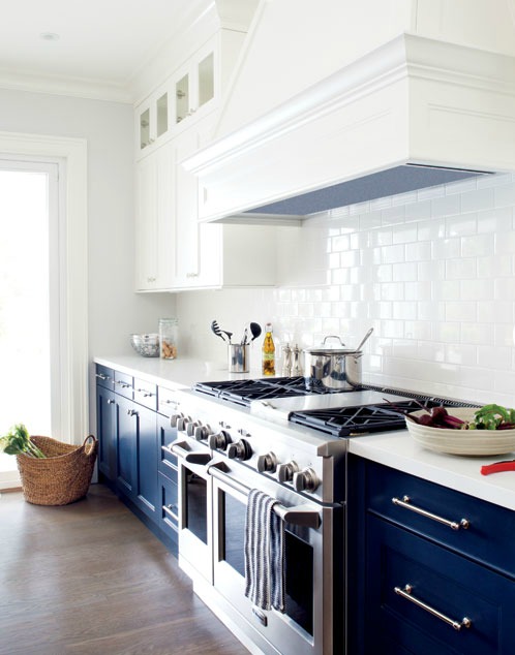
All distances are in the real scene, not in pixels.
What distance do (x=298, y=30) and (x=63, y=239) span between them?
2.85 metres

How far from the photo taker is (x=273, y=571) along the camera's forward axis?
7.20ft

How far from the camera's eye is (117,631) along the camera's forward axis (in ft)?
8.94

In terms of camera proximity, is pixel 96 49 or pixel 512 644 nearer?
pixel 512 644

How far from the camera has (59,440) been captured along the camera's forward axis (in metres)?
4.86

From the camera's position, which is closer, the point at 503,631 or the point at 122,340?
the point at 503,631

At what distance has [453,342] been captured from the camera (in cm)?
252

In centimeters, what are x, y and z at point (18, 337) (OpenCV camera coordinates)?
(-162, 7, 470)

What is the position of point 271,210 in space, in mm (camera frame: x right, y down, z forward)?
(61, -511, 3020)

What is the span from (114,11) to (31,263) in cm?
184

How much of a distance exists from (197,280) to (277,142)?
4.81 feet

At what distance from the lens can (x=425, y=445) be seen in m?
1.77

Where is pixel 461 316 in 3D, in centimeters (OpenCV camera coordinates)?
(73, -4, 247)

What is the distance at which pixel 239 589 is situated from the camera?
255cm

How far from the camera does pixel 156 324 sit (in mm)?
5078

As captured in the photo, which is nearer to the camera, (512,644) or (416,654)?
(512,644)

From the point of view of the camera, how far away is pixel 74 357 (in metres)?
4.79

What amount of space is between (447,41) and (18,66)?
133 inches

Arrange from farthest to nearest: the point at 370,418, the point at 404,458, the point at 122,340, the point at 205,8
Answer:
the point at 122,340, the point at 205,8, the point at 370,418, the point at 404,458

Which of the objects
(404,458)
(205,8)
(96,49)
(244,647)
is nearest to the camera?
(404,458)

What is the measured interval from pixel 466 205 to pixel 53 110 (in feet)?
10.7

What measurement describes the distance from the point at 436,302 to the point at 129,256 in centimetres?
287

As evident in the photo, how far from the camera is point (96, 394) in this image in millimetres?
4844
